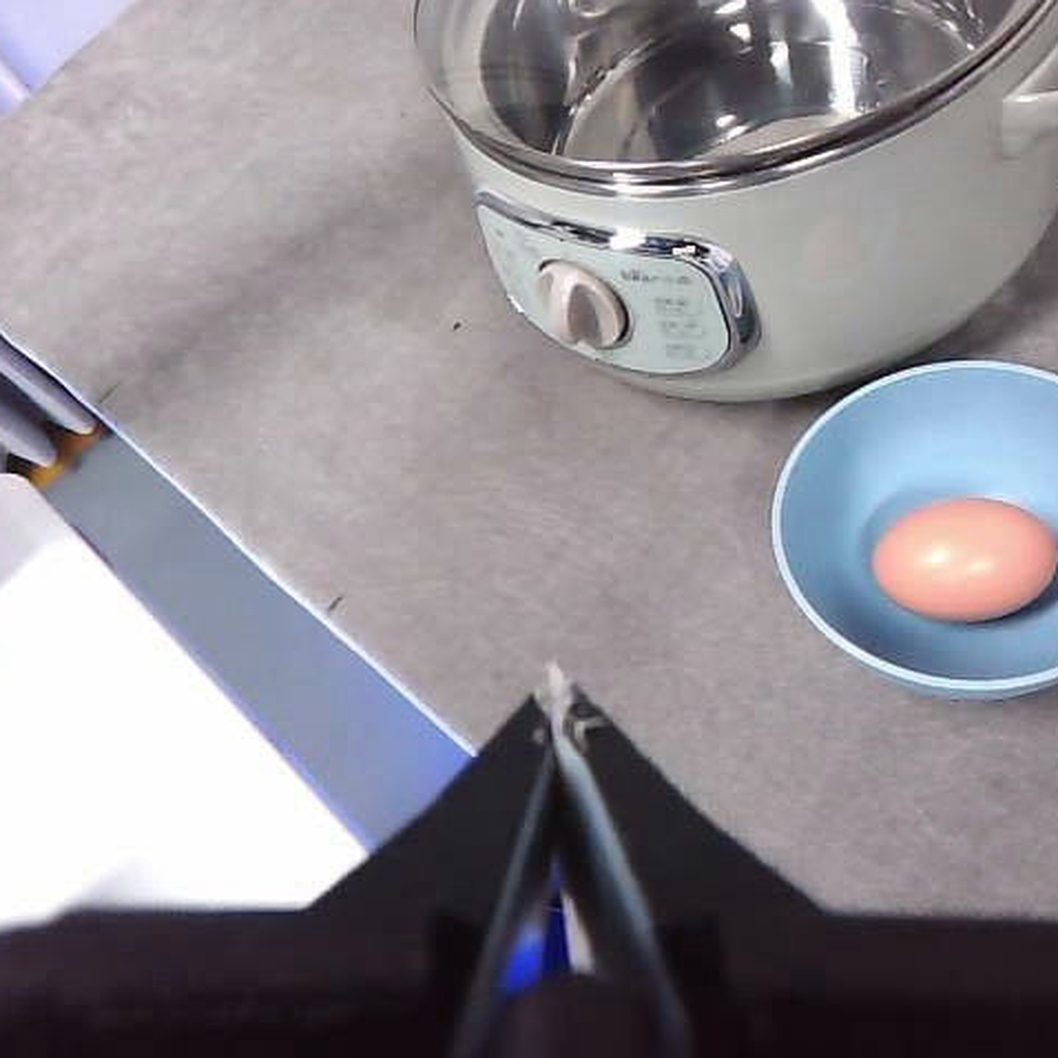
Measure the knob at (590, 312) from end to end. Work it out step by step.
True size ≈ 3.7 cm
Edges: (539, 287), (626, 331)
Size in pixels = √((626 - 539)² + (331 - 287)²) = 97 px
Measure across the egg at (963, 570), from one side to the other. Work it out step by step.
True size ≈ 4.2 cm
Edges: (963, 499), (963, 620)
Size in pixels = 620 - 499 = 121 px
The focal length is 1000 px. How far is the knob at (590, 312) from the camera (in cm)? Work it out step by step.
Distance = focal length · true size / size in pixels = 1000 · 3.7 / 97 = 38.1 cm
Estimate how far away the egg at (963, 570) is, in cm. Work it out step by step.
Distance = focal length · true size / size in pixels = 1000 · 4.2 / 121 = 34.7 cm
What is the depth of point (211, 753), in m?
0.44
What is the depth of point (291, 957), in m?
0.05
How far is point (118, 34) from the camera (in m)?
0.76
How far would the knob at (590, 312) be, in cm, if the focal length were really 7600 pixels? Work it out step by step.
Distance = focal length · true size / size in pixels = 7600 · 3.7 / 97 = 289.9 cm
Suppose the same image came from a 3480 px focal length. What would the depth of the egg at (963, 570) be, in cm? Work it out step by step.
Distance = focal length · true size / size in pixels = 3480 · 4.2 / 121 = 120.8 cm
